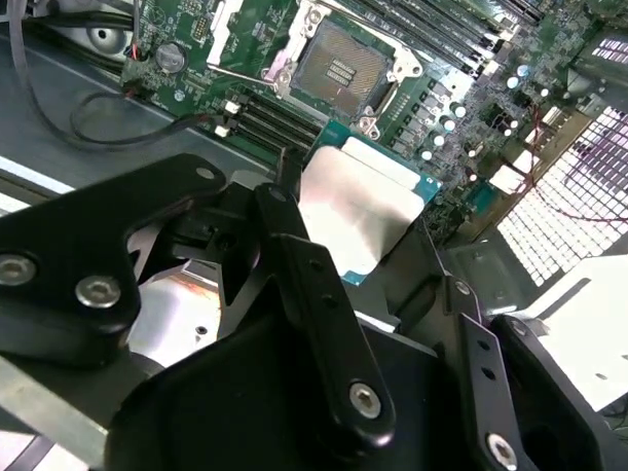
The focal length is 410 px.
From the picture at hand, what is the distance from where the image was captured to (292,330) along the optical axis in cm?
7.8

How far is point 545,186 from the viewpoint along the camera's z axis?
265 millimetres

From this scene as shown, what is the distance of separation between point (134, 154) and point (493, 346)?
216 mm

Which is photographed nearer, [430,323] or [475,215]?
[430,323]

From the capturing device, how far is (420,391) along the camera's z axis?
0.083 meters

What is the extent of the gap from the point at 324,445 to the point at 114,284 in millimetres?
43

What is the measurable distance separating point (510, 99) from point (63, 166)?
298 mm

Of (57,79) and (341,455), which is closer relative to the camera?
(341,455)

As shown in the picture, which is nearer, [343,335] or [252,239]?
[343,335]

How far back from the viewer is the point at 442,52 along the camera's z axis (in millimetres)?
284

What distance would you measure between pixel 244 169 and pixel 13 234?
0.233 m

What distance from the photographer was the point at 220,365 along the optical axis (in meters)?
0.068

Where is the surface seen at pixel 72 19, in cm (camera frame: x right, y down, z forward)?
(-17.1, -15.4, 28.3)

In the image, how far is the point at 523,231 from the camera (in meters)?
0.262

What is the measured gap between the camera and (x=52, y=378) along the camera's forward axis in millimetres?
61

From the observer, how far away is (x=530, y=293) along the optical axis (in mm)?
236

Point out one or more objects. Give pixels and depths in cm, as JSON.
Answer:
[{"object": "cpu", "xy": [359, 198], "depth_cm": 14.6}]

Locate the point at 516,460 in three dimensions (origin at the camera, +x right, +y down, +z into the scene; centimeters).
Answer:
(3.5, 3.9, 7.0)
